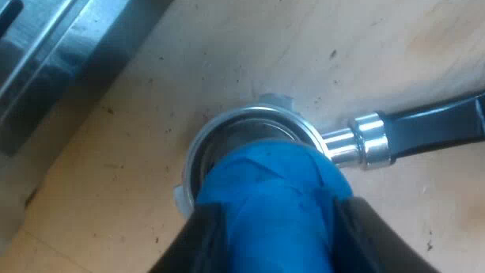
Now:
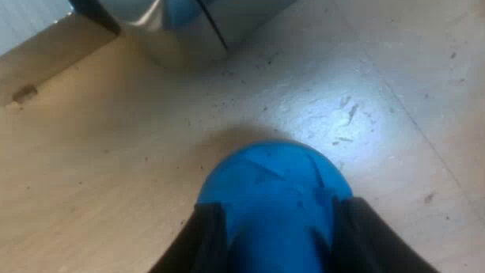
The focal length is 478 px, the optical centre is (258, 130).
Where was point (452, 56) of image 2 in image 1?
[155, 242]
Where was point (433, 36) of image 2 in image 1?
[132, 234]
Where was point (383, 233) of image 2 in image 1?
on the gripper
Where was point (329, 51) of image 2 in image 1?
out of view
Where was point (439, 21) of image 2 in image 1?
[132, 220]
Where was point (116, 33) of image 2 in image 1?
out of view
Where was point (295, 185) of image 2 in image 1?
moved
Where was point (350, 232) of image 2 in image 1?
on the gripper
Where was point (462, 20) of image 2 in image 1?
[151, 211]
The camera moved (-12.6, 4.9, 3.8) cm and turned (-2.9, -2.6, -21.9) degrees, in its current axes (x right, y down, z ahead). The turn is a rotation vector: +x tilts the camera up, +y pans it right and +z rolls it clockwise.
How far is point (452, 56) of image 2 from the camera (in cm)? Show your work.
Same point in image 1: (155, 242)
Lens distortion: small
With the camera's turn undone = (155, 242) rotated by (2.9, 2.6, 21.9) degrees = (149, 175)
Parallax in x = 149 - 452 = -303 px
Pixels from centre = 149 - 258 = -109 px
Depth = (focal length * move right - pixels from centre * move ahead) / parallax = (478 * (-12.6) - (-109) * 3.8) / (-303) = (-6022.8 - (-414.2)) / (-303) = -5608.6 / (-303) = 18.5 cm
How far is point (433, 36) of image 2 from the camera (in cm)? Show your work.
Same point in image 1: (132, 234)
Lens distortion: small
With the camera's turn undone = (132, 234) rotated by (2.9, 2.6, 21.9) degrees = (131, 159)
Parallax in x = 131 - 433 = -302 px
Pixels from centre = 131 - 258 = -127 px
Depth = (focal length * move right - pixels from centre * move ahead) / parallax = (478 * (-12.6) - (-127) * 3.8) / (-302) = (-6022.8 - (-482.6)) / (-302) = -5540.2 / (-302) = 18.3 cm
